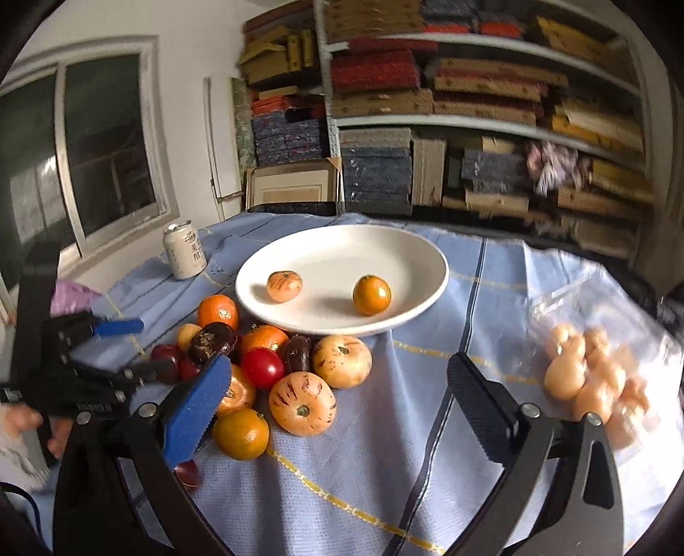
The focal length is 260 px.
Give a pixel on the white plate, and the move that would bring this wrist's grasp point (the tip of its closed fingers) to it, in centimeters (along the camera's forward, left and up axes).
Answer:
(342, 243), offset (28.2, -0.5, 9.5)

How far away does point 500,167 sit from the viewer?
1.023 metres

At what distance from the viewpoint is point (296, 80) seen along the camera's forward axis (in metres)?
1.342

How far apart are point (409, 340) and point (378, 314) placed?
0.140ft

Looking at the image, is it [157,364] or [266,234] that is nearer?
[157,364]

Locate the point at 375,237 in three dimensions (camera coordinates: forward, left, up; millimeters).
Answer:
(402, -58, 68)

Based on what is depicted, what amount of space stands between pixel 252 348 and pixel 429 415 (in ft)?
0.462

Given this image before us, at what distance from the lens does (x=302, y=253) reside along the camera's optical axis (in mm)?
397

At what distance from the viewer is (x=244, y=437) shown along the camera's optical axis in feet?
0.451

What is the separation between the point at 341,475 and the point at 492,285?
0.288 meters

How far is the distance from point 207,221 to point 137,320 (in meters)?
1.427

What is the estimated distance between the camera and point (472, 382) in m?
0.084

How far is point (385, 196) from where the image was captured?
1379mm

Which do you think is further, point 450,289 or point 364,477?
point 450,289

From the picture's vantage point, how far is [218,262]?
425 mm

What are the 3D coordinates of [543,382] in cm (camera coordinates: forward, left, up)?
(16.4, -18.0, -8.9)

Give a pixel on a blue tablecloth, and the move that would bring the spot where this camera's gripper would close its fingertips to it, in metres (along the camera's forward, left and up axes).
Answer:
(427, 448), offset (0.014, -0.059, -0.076)

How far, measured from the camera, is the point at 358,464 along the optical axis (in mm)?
141

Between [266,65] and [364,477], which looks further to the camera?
[266,65]
